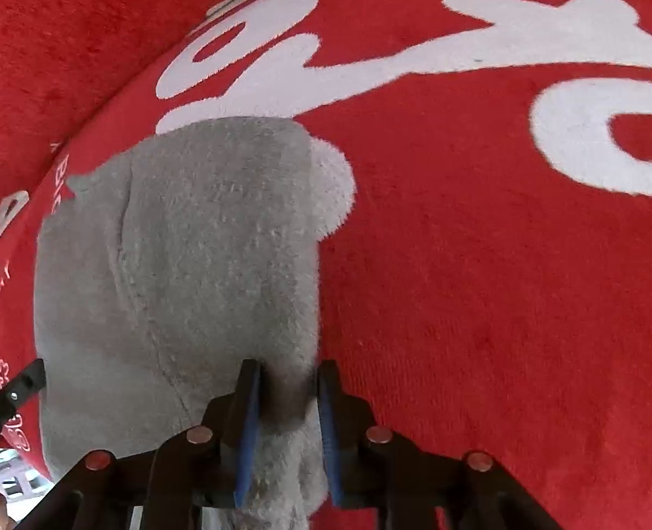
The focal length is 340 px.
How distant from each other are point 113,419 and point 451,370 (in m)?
0.166

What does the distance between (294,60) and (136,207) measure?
121mm

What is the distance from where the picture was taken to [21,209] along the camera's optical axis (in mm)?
383

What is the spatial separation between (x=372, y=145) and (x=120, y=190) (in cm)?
13.3

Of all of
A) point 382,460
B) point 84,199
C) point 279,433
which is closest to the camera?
point 382,460

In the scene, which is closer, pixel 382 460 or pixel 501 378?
pixel 382 460

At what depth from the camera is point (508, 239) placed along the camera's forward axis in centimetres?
11.8

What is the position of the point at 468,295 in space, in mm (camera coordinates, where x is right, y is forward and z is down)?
(55, 122, 11)

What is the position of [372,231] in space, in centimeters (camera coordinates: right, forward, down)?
(1.9, 13.9, -1.4)

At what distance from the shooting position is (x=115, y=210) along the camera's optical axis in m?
0.154

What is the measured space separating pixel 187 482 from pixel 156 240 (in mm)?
111

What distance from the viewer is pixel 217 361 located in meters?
0.123

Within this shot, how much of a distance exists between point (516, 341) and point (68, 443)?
0.247 meters

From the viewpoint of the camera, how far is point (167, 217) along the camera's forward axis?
0.138 m

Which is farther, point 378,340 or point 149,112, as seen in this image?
point 149,112

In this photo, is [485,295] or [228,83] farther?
[228,83]

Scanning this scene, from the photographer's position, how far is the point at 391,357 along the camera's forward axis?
130 mm

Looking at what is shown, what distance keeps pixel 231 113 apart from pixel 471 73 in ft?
0.441

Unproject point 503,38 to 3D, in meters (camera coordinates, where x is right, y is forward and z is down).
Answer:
(0.093, 0.124, -0.114)

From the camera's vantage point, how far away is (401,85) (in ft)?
0.470

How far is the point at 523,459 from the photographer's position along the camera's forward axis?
0.103m

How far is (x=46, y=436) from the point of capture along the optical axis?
14.6 centimetres

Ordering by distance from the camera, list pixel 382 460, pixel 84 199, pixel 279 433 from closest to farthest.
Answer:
pixel 382 460, pixel 279 433, pixel 84 199
